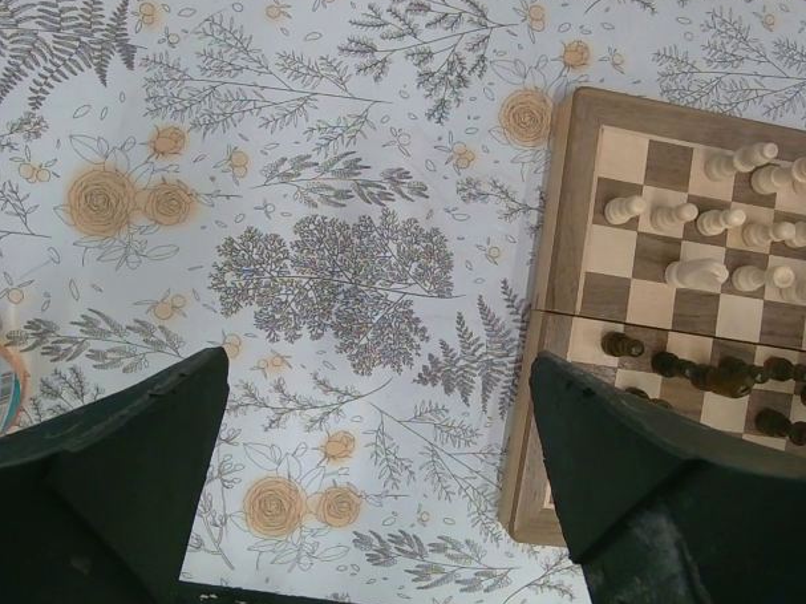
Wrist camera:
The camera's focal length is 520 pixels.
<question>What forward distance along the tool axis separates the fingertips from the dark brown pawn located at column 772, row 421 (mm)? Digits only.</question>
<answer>69</answer>
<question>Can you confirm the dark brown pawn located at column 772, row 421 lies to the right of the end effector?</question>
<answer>Yes</answer>
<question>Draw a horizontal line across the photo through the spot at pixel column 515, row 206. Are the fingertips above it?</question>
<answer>No</answer>
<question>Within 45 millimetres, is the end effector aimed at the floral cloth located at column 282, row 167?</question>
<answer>No</answer>
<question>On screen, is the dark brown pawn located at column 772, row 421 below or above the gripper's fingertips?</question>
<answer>Below</answer>
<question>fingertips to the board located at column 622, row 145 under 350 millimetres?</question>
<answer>Yes</answer>
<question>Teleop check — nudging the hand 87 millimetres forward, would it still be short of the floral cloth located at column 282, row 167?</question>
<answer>Yes</answer>
